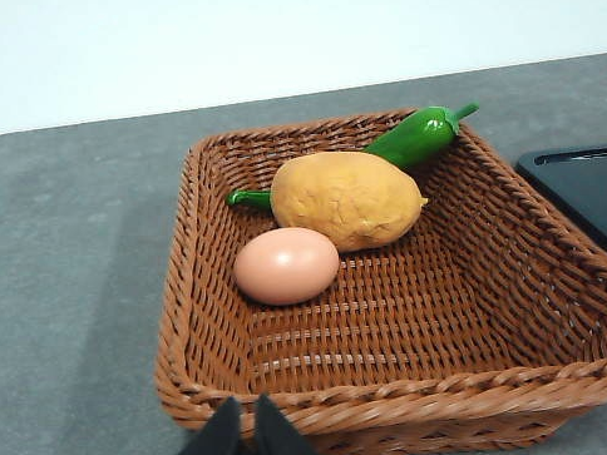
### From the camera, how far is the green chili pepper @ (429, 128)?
Roughly 37.5 cm from the viewpoint.

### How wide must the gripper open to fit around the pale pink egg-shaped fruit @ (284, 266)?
Close to 5.8 cm.

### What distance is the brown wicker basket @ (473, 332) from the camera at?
It's about 29.5 cm away.

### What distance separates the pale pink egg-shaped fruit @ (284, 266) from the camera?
That's 30.7 cm.

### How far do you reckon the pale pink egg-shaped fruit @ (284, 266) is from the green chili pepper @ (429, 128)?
Roughly 15.2 cm.

